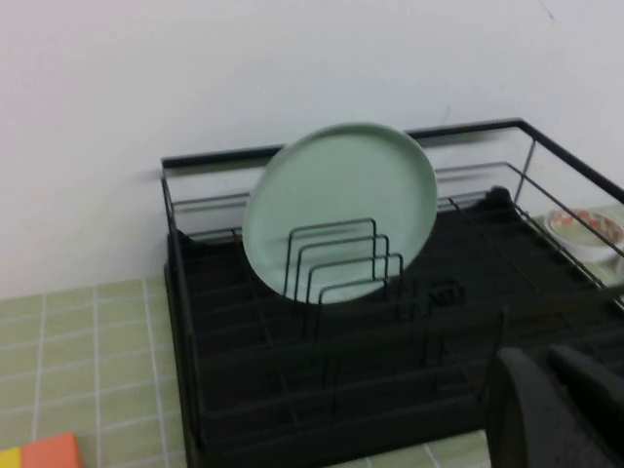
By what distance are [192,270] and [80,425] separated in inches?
8.19

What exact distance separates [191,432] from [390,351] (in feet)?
0.652

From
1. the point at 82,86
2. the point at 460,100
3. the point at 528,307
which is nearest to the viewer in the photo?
the point at 528,307

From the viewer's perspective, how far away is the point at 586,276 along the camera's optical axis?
675mm

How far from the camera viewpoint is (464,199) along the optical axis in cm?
75.9

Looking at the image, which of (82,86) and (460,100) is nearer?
(82,86)

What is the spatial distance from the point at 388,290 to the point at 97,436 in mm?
320

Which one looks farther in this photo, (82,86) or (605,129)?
(605,129)

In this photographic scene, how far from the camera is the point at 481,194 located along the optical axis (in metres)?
0.763

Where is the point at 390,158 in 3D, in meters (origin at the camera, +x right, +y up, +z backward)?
(0.080, 0.082, -0.577)

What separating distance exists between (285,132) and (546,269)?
33.8cm

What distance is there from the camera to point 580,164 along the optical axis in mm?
611

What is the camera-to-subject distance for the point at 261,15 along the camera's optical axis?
55.1 cm

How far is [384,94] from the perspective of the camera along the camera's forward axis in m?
0.635

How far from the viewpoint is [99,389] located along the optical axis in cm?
54.1

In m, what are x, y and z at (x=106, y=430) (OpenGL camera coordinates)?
(-0.171, -0.160, -0.503)

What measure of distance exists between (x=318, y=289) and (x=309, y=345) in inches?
8.73

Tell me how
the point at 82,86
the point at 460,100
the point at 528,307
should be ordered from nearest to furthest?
1. the point at 528,307
2. the point at 82,86
3. the point at 460,100

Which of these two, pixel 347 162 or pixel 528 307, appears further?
pixel 347 162

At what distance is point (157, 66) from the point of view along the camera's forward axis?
551mm

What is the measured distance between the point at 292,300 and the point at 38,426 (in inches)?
10.18

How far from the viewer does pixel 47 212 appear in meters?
0.605

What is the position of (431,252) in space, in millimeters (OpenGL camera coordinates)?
(147, -12, -706)
